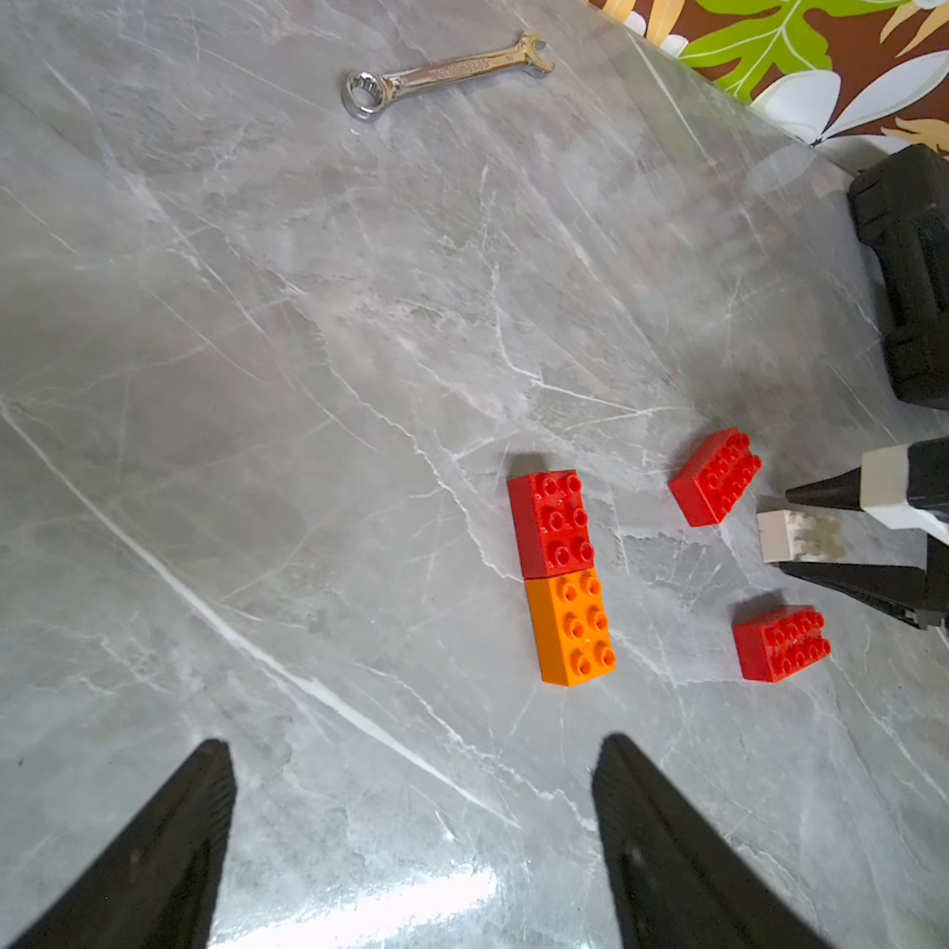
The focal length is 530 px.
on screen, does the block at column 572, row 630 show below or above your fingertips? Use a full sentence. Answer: In the frame, the block at column 572, row 630 is above the fingertips.
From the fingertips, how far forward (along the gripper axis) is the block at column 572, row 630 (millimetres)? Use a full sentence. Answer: To be level with the block at column 572, row 630, the gripper must still advance 132 mm.
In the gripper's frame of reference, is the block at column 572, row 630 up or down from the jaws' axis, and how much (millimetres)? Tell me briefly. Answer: You'd move 92 mm down.
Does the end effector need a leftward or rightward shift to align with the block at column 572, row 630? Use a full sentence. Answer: In the photo, the block at column 572, row 630 is found to the right of the gripper.
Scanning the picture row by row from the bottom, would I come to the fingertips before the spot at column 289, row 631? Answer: Yes.
